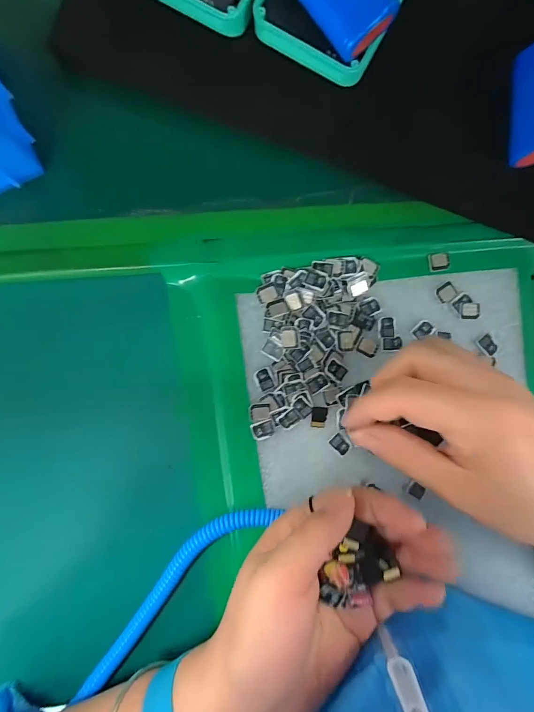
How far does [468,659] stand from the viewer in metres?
0.163

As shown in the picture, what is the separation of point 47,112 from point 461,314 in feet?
1.001

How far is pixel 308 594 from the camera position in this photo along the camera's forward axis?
16.5 centimetres

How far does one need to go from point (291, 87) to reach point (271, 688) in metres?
0.331

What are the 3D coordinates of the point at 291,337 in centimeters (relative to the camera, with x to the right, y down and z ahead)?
(1.6, -1.3, 23.4)

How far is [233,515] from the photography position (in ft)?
0.789

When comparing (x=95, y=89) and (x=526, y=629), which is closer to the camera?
(x=526, y=629)

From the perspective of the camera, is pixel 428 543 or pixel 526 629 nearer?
pixel 428 543

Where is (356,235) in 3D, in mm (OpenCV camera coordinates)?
(61, -82, 239)

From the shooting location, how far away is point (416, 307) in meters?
0.245

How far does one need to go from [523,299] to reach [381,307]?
0.107m

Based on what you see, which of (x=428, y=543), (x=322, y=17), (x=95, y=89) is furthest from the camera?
(x=95, y=89)

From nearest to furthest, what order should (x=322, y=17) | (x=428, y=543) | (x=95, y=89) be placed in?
(x=428, y=543)
(x=322, y=17)
(x=95, y=89)

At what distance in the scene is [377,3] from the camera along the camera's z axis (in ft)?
0.611

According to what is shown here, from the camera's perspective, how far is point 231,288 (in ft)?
0.786

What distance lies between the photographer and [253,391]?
0.790 ft

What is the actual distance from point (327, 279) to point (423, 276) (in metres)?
0.073

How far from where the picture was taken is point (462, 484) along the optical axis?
0.170 m

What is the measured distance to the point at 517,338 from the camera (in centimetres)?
25.0

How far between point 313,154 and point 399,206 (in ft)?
0.229

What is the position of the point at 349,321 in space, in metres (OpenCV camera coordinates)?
(0.057, -0.024, 0.242)

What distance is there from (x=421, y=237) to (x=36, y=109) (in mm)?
261

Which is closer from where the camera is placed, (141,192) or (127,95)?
(127,95)
